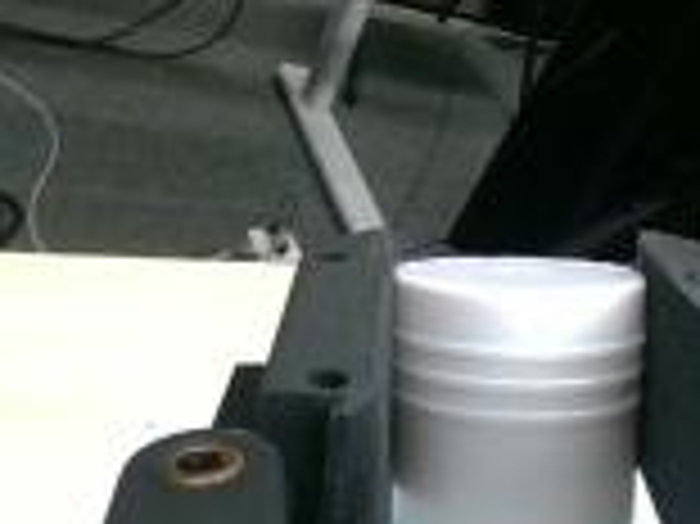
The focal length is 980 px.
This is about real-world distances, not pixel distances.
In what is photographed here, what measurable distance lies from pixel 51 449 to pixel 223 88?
1.539m

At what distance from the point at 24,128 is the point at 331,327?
1.476m

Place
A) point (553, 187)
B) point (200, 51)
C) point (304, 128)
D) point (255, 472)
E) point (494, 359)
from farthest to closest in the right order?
point (200, 51) > point (304, 128) > point (553, 187) > point (494, 359) > point (255, 472)

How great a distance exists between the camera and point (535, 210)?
143.4cm

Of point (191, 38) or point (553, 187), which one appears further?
point (191, 38)

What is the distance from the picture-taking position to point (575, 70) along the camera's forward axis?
1301 mm

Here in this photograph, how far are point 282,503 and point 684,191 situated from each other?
134.1 centimetres

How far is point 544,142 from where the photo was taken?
1374 millimetres

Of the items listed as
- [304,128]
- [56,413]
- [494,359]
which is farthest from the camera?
[304,128]

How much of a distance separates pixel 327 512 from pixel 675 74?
128.2cm

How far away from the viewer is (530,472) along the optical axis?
0.093 m

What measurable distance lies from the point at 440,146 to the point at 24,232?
0.848 metres

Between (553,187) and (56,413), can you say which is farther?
(553,187)

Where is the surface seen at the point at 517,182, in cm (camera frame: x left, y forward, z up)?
(-24.5, 142.0, 11.4)

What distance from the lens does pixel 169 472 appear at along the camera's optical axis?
7.3 centimetres

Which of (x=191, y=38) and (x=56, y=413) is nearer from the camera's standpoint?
(x=56, y=413)

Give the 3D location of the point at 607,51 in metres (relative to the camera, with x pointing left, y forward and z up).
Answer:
(-0.340, 1.279, 0.276)

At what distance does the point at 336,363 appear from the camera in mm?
82

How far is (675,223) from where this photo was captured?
52.44 inches

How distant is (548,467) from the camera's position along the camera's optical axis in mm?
93

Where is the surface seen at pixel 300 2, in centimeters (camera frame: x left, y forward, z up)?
(10.1, 215.7, 55.5)

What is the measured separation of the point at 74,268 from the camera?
37.1 centimetres

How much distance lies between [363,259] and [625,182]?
1.319m
